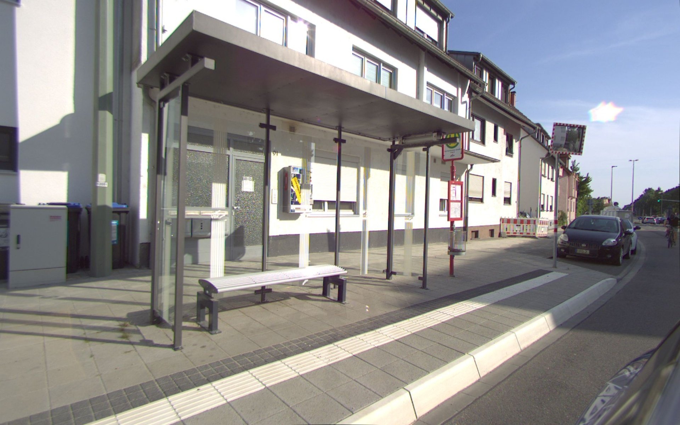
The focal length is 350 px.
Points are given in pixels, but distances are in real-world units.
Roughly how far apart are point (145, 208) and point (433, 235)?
992cm

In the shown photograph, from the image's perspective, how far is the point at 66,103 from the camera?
19.7 feet

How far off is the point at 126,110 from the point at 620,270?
12.3 m

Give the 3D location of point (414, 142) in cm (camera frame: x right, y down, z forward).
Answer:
(132, -105, 587)

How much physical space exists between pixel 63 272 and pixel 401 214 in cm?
874

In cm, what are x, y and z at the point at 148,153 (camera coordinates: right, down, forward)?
(-317, -90, 597)

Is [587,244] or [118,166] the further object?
[587,244]

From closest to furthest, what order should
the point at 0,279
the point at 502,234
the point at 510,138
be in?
the point at 0,279 < the point at 502,234 < the point at 510,138

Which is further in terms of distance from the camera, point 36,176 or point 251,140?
point 251,140

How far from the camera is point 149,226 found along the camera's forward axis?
19.8 feet

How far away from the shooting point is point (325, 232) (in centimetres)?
905

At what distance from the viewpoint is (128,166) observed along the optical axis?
21.8 feet

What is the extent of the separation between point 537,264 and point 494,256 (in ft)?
3.62

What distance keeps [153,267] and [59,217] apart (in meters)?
1.53

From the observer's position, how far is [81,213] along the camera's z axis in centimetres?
571

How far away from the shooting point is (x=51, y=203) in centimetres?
535

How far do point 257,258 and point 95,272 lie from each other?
9.45 ft

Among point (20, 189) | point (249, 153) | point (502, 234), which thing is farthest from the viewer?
point (502, 234)

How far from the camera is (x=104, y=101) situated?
525 centimetres

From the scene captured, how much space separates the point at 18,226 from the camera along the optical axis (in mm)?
4661

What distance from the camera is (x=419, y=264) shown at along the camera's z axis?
25.5 ft

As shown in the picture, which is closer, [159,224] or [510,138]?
[159,224]

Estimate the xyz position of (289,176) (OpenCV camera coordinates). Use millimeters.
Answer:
(-1028, -689, 7915)
